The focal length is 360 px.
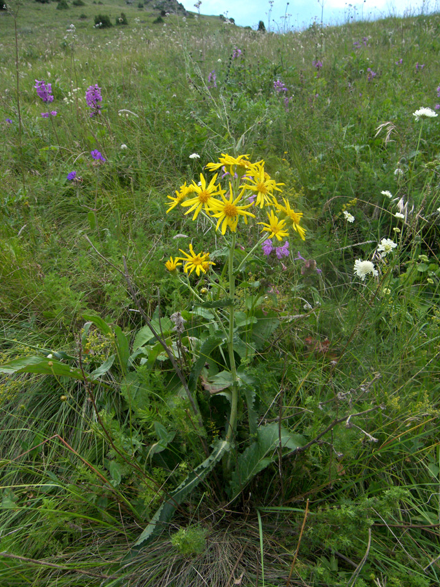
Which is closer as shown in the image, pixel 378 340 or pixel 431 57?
pixel 378 340

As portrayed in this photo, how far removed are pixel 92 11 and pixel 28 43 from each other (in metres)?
23.0

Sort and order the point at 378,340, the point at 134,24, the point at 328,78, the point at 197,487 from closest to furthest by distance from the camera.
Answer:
the point at 197,487, the point at 378,340, the point at 328,78, the point at 134,24

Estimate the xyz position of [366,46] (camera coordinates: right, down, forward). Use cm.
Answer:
(226, -382, 549)

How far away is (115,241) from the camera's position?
2023mm

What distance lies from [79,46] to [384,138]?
7463mm

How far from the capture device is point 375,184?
2.49m

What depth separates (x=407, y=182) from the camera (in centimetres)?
248

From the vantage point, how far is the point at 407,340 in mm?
1642

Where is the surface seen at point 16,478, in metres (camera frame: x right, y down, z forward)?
(-0.83, 0.76, 1.46)

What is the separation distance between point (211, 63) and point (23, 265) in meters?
4.03

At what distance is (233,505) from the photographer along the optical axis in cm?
130

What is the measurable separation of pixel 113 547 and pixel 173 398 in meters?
0.54

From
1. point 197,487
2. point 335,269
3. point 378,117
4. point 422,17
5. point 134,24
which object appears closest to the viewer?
point 197,487

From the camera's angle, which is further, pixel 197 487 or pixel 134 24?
pixel 134 24

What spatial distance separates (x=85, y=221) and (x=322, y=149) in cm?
195

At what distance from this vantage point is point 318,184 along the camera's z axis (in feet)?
8.33

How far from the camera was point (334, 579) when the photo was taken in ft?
3.54

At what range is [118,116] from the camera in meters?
3.55

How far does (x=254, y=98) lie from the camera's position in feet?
12.6

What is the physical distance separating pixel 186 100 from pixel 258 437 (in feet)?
9.60

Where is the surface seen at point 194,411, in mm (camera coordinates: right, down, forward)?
(-89, 413, 1242)

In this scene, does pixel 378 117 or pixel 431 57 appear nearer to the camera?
pixel 378 117
